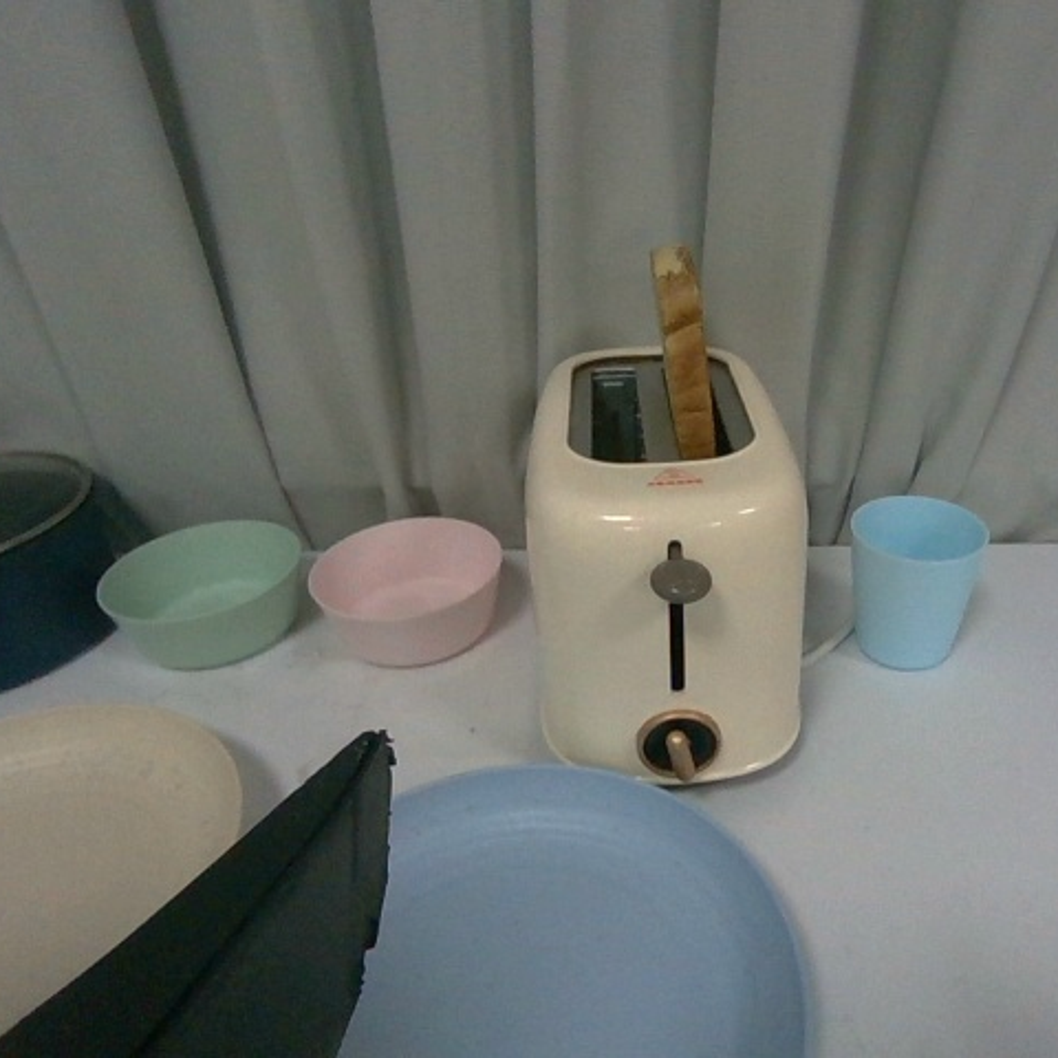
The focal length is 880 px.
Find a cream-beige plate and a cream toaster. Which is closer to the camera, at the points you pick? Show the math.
Cream-beige plate: pixel (80, 814), depth ≈ 42.6 cm
Cream toaster: pixel (668, 560), depth ≈ 35.2 cm
Depths: 35.2 < 42.6
Closer to the camera: cream toaster
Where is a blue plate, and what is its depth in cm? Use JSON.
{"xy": [569, 913], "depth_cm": 37.1}
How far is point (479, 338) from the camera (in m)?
0.53
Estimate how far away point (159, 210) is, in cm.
48.7
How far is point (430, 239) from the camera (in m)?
0.49
